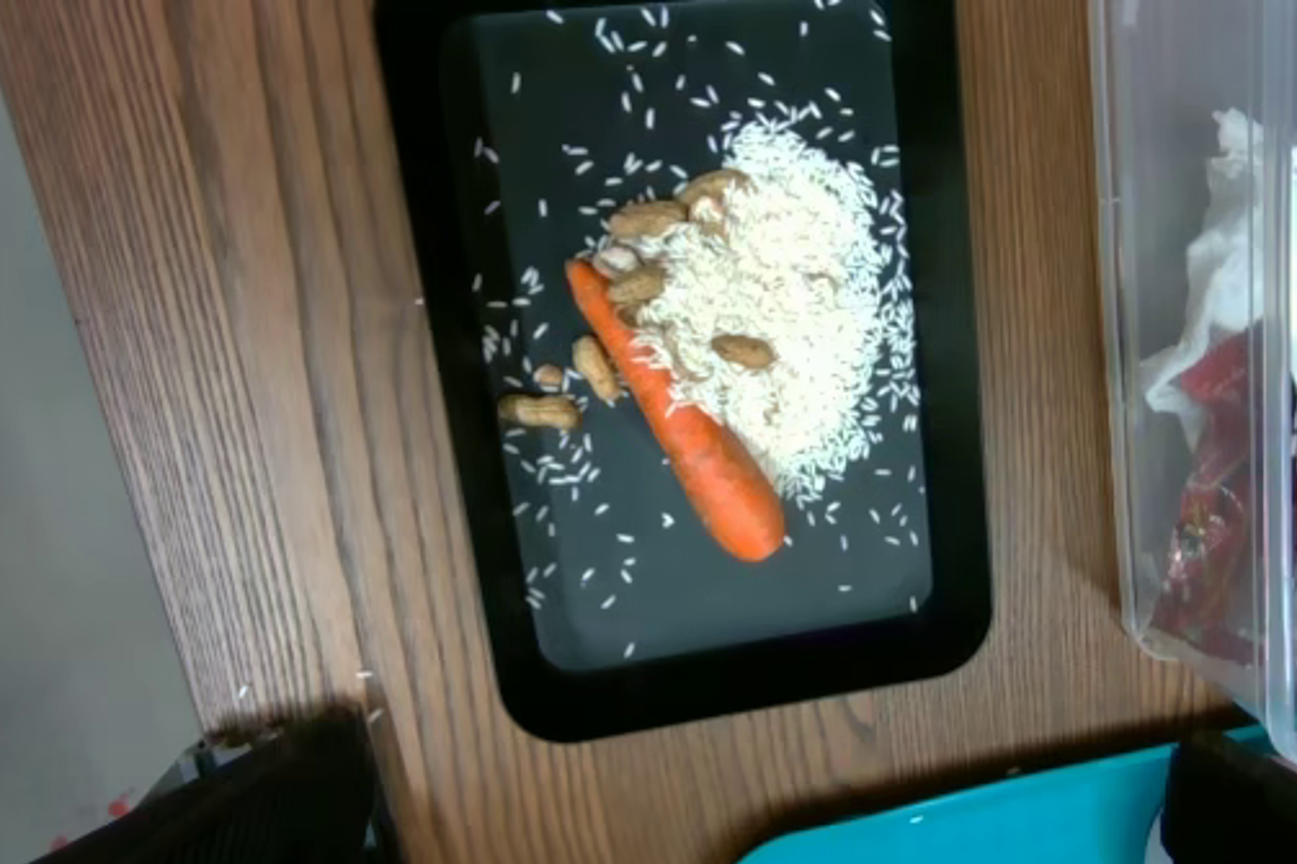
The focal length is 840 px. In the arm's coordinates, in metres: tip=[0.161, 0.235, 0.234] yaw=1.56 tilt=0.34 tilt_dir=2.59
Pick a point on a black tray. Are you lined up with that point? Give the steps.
Black tray: pixel (857, 615)
Where the gripper would land: (659, 454)
Error right in the picture ≈ 0.083 m
Error up in the picture ≈ -0.070 m
Picture right, in the arm's axes = (cos(yaw), sin(yaw)) = (cos(1.56), sin(1.56)) = (0.011, 1.000)
Picture up, in the arm's axes = (-sin(yaw), cos(yaw)) = (-1.000, 0.011)
Move = error right × picture right + error up × picture up = 0.083 × (0.011, 1.000) + (-0.070) × (-1.000, 0.011) = (0.071, 0.082) m
Goal = tip + move = (0.161, 0.235) + (0.071, 0.082) = (0.232, 0.317) m
Distance to move = √(0.071² + 0.082²) = 0.108 m
Lined up (within 0.02 m)? 0.108 ≥ 0.02, so no
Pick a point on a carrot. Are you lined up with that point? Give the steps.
Carrot: pixel (731, 493)
Where the gripper would land: (659, 454)
Error right in the picture ≈ 0.025 m
Error up in the picture ≈ -0.013 m
Picture right, in the arm's axes = (cos(yaw), sin(yaw)) = (cos(1.56), sin(1.56)) = (0.011, 1.000)
Picture up, in the arm's axes = (-sin(yaw), cos(yaw)) = (-1.000, 0.011)
Move = error right × picture right + error up × picture up = 0.025 × (0.011, 1.000) + (-0.013) × (-1.000, 0.011) = (0.013, 0.025) m
Goal = tip + move = (0.161, 0.235) + (0.013, 0.025) = (0.174, 0.260) m
Distance to move = √(0.013² + 0.025²) = 0.028 m
Lined up (within 0.02 m)? 0.028 ≥ 0.02, so no
